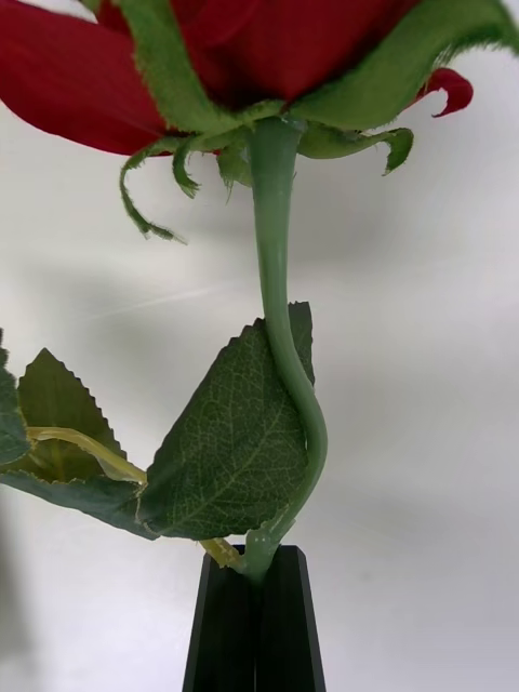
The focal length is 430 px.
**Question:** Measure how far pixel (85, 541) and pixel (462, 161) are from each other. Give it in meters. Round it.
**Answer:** 0.22 m

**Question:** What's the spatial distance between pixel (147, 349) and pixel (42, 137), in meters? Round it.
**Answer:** 0.08 m

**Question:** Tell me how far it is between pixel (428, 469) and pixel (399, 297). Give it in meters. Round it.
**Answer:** 0.08 m

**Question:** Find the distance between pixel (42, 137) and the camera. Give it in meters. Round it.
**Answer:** 0.14 m

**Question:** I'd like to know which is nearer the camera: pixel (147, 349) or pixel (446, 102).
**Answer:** Pixel (446, 102)

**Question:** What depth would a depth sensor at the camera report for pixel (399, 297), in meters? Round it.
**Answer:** 0.15 m

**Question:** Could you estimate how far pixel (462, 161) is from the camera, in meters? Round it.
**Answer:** 0.14 m

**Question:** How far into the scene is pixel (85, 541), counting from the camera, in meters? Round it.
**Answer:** 0.19 m

